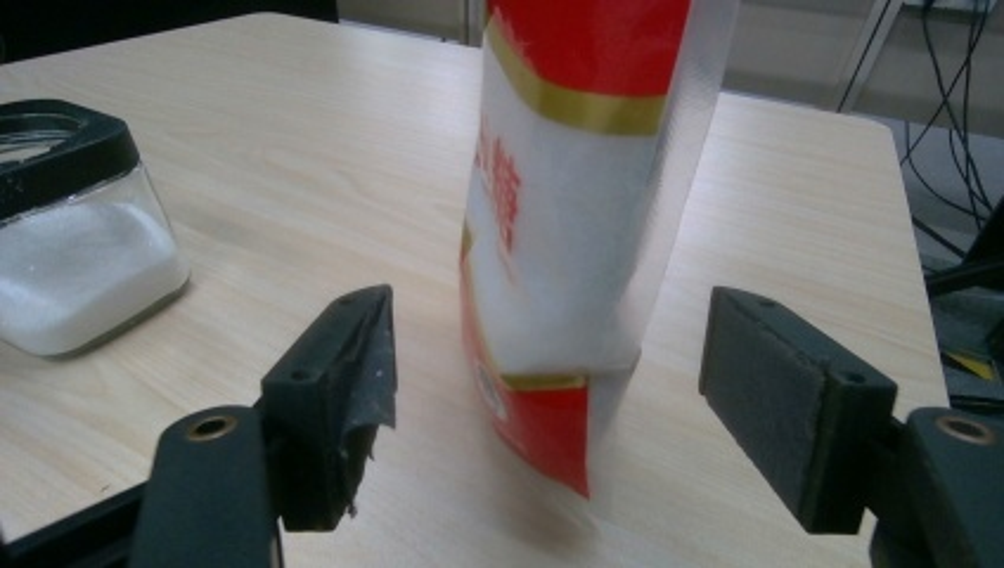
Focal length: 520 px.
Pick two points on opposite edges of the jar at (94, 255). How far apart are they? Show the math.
Actual size ≈ 9.8 cm
Endpoints: (94, 112), (94, 341)
Apparent size = 341 - 112 = 229 px
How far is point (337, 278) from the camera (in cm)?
27.3
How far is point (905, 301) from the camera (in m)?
0.27
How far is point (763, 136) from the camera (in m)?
0.42
